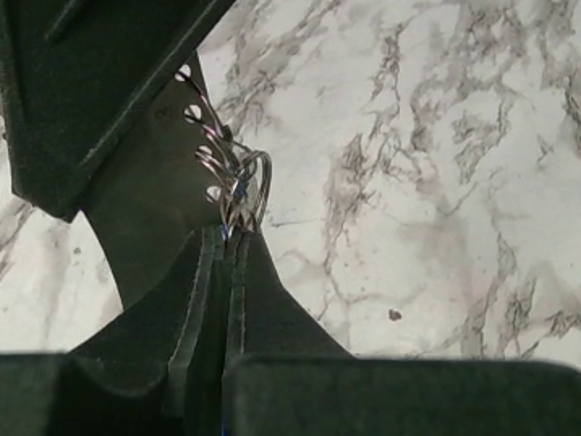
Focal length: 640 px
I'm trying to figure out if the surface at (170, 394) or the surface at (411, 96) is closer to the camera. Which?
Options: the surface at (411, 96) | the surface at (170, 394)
the surface at (170, 394)
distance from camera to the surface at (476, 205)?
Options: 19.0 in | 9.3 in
19.0 in
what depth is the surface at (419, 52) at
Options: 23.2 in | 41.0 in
23.2 in
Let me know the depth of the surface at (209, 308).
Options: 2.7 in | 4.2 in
4.2 in
